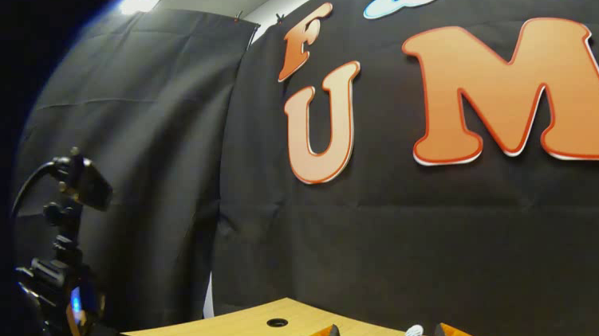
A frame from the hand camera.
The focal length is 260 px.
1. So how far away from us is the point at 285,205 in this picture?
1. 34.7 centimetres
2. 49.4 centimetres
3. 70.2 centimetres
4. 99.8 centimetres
3
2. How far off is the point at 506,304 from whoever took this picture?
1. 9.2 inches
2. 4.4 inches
1
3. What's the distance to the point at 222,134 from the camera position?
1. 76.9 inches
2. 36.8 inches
2
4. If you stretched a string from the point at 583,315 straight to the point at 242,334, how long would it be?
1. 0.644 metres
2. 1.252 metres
1
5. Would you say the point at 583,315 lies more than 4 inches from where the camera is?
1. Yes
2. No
1
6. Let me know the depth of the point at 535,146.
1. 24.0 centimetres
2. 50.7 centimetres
1
